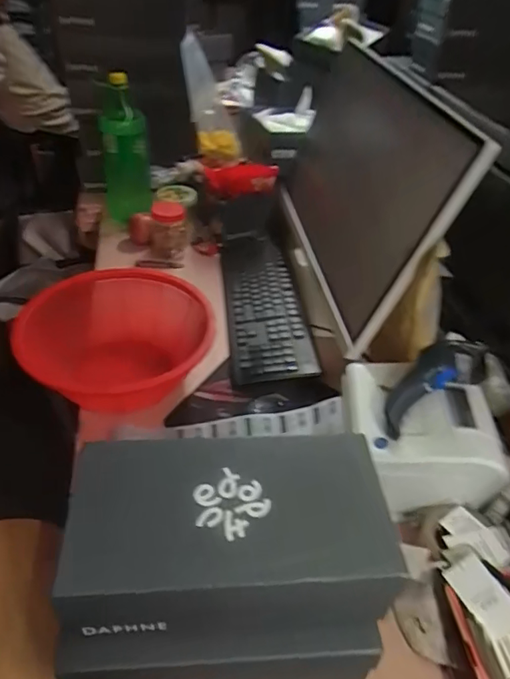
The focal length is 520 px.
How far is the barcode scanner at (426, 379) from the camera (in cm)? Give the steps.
Endpoints: (384, 414), (485, 346)
True span ≈ 15.9 cm
Span in pixels = √((485 - 384)² + (414 - 346)²) = 122 px
Depth = focal length × true span / span in pixels = 520 × 15.9 / 122 = 67.8 cm
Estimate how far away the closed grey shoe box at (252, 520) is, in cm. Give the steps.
Endpoints: (55, 577), (406, 566)
True span ≈ 34.3 cm
Span in pixels = √((406 - 55)² + (577 - 566)²) = 351 px
Depth = focal length × true span / span in pixels = 520 × 34.3 / 351 = 50.8 cm
